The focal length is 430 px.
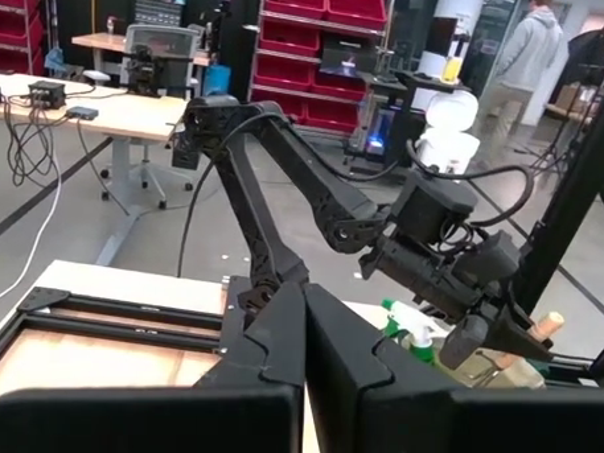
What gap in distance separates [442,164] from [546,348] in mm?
3526

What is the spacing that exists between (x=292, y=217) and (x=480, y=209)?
1839mm

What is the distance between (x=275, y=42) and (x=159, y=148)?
58.73 inches

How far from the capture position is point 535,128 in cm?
556.3

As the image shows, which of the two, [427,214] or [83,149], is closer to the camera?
[427,214]

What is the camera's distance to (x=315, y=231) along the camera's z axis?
3.038m

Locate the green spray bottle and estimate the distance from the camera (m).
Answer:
(406, 321), 0.574 m

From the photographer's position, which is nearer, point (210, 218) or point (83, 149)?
point (210, 218)

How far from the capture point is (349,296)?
95.52 inches

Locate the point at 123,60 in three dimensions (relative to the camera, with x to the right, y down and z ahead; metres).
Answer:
(-0.996, -0.930, 2.309)

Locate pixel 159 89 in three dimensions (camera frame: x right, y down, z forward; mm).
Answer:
(-839, -807, 2451)

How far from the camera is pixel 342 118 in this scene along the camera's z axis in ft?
14.294

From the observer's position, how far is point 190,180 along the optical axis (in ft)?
10.912

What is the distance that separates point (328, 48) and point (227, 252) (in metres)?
2.429

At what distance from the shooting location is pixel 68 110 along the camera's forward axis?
5.920 ft

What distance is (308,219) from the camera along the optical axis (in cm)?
319.7

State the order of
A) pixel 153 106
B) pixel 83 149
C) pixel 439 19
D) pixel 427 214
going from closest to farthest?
pixel 427 214, pixel 153 106, pixel 83 149, pixel 439 19

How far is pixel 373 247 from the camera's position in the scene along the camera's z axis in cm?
51.7
